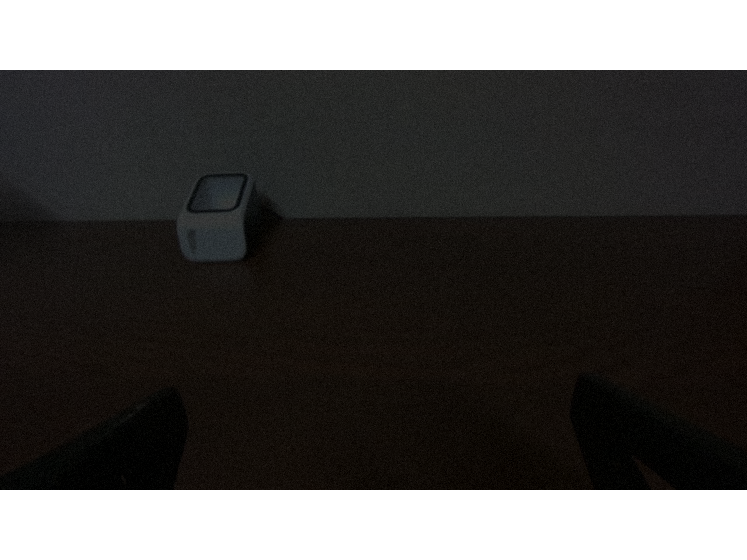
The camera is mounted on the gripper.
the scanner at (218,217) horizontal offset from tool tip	19.3cm left
